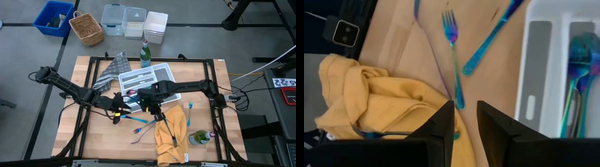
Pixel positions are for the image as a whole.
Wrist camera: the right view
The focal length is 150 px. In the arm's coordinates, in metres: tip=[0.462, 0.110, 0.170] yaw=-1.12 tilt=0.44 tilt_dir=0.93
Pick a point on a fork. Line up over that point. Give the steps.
Fork: at (453, 56)
Spot straight below the gripper: (477, 96)
Offset right in the image: about -0.044 m
Offset up in the image: about 0.074 m
Image right, in the arm's axes = (cos(yaw), sin(yaw)) = (cos(-1.12), sin(-1.12)) = (0.436, -0.900)
Image up, in the arm's axes = (-sin(yaw), cos(yaw)) = (0.900, 0.436)
Move = offset right * image right + offset up * image up = -0.044 * (0.436, -0.900) + 0.074 * (0.900, 0.436) = (0.047, 0.072) m
New position = tip + move = (0.462, 0.110) + (0.047, 0.072) = (0.509, 0.182) m
Distance to move = sqrt(0.047^2 + 0.072^2) = 0.086 m
Already lined up (within 0.02 m)? 0.086 >= 0.02, so no
